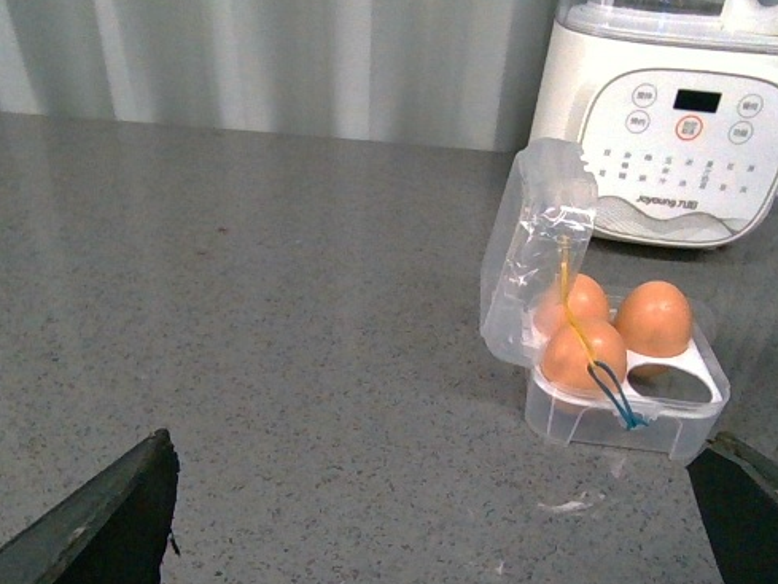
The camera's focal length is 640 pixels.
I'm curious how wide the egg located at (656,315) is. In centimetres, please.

3.9 centimetres

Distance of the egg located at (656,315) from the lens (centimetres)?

34.4 centimetres

